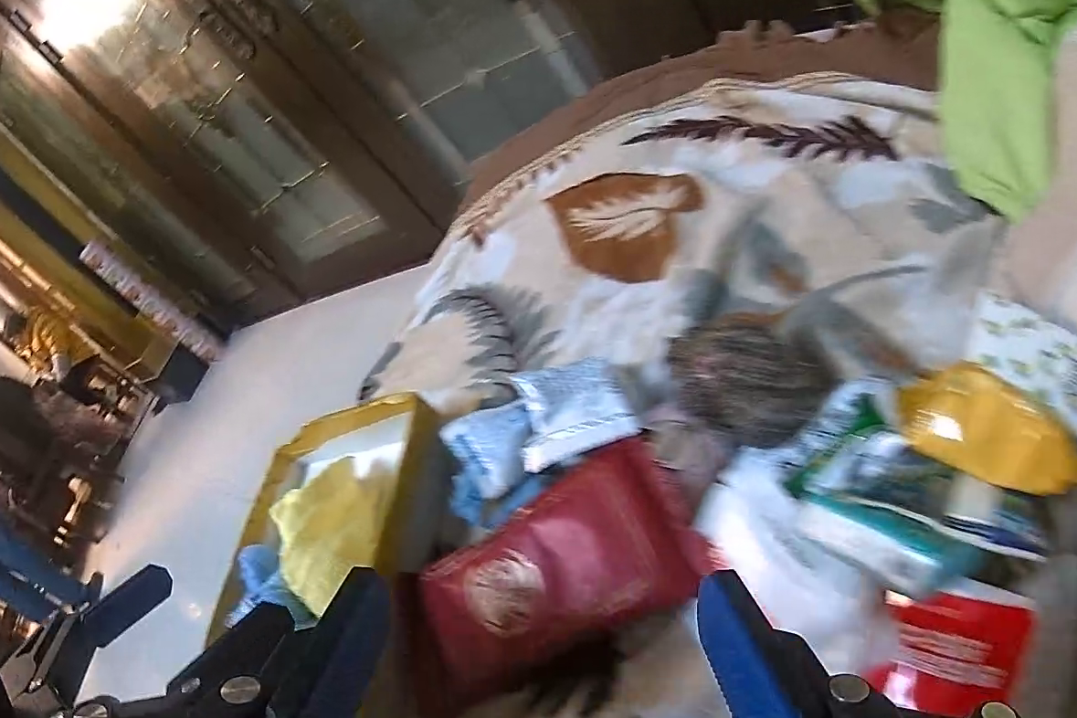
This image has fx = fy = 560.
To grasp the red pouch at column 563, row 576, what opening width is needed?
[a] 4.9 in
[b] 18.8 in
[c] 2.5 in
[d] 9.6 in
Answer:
[c] 2.5 in
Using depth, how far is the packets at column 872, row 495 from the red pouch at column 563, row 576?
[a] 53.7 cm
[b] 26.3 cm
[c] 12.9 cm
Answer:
[c] 12.9 cm
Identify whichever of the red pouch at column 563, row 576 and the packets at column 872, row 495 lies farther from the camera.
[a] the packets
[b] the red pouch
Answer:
[b] the red pouch
